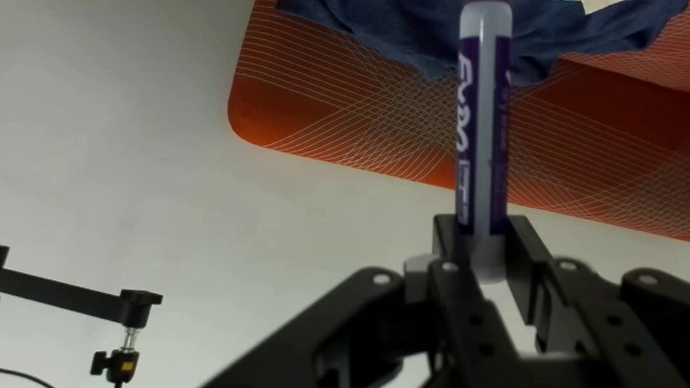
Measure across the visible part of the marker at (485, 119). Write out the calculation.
Real size ≈ 1.6 cm
Endpoints: (458, 118), (506, 120)
Size in the image = √((506 - 458)² + (120 - 118)²) = 48 px
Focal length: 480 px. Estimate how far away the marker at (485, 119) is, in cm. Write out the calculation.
Distance = focal length · real size / size in the image = 480 · 1.6 / 48 = 16.0 cm
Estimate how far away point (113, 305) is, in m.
0.55
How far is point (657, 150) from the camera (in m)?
1.15
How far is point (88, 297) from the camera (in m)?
0.56
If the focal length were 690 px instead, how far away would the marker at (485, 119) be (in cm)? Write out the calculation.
Distance = focal length · real size / size in the image = 690 · 1.6 / 48 = 23.0 cm
